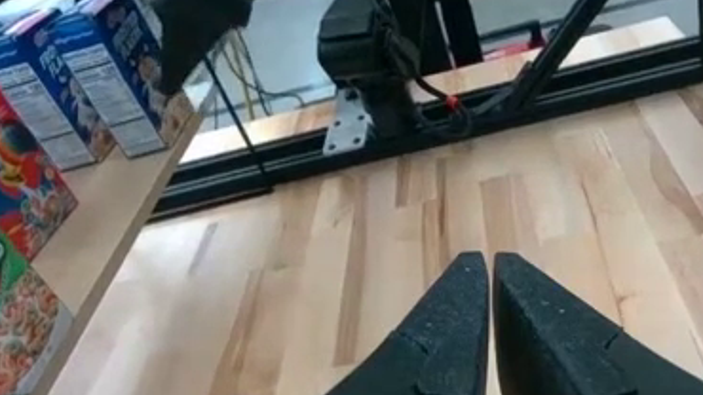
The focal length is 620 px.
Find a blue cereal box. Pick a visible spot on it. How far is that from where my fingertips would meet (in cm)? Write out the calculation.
Where the fingertips would meet: at (490, 278), depth ≈ 11.0 cm
Blue cereal box: at (16, 54), depth ≈ 47.7 cm
Forward = object depth - fingertip depth = 47.7 - 11.0 = 36.7 cm
Right of the fingertips ≈ -33.6 cm
Down from the fingertips ≈ -11.1 cm
Distance = √(forward² + right² + down²) = √(36.7² + (-33.6)² + (-11.1)²) = 51.0 cm
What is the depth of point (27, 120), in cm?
50.8
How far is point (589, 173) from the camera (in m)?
0.58
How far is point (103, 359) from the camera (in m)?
0.55
